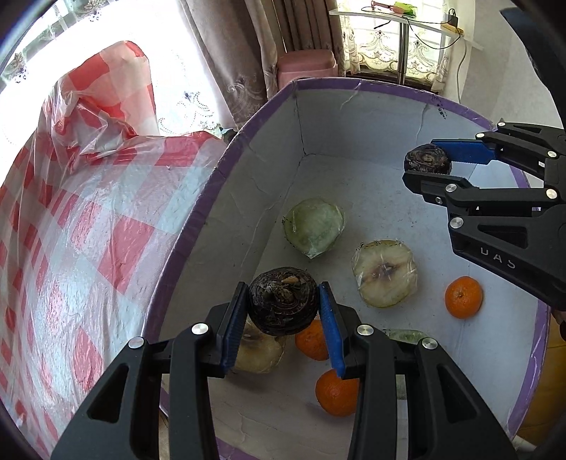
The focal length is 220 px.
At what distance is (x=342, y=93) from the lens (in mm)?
198

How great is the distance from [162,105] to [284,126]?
84.4 cm

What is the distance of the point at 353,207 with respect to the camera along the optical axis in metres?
0.24

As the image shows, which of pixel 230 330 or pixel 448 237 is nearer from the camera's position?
pixel 230 330

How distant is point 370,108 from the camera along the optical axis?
20.4 cm

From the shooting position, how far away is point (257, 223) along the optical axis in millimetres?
217

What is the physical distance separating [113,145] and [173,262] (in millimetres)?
217

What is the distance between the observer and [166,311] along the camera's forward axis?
0.12 m

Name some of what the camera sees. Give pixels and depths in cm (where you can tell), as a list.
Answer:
- checked cloth (88,230)
- box (272,147): 20.8 cm
- dark round fruit (283,301): 10.7 cm

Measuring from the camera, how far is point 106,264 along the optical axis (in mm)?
137

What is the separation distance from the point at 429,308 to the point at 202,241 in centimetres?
21.5

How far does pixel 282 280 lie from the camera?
0.373 ft

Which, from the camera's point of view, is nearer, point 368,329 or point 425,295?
point 368,329

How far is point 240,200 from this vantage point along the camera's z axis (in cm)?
18.0

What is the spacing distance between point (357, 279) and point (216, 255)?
0.392 feet

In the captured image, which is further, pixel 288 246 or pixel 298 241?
pixel 288 246

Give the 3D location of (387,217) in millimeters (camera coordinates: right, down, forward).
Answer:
(117, -20, 228)

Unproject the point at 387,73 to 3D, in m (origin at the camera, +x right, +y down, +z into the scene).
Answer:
(0.772, -1.204, 1.160)
